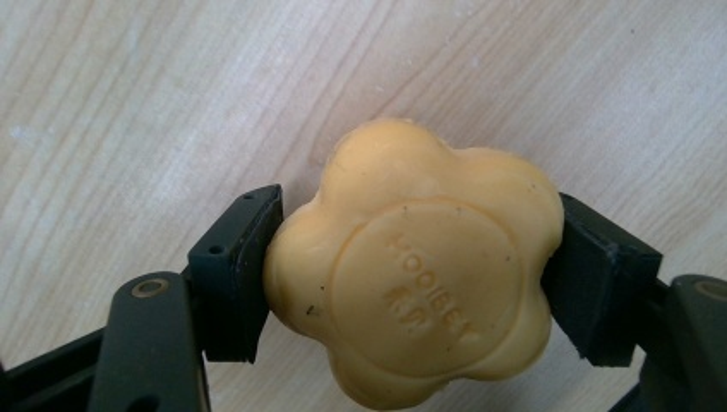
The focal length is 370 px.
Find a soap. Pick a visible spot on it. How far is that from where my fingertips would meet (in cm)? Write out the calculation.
Where the fingertips would meet: at (395, 230), depth ≈ 11.4 cm
Soap: at (405, 261), depth ≈ 6.5 cm
Forward = object depth - fingertip depth = 6.5 - 11.4 = -4.9 cm
Right of the fingertips ≈ -0.2 cm
Down from the fingertips ≈ 0.2 cm
Straight-line distance = √(forward² + right² + down²) = √((-4.9)² + (-0.2)² + 0.2²) = 4.9 cm
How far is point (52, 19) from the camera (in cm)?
10.0
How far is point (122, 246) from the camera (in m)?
0.113
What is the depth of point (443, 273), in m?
0.065
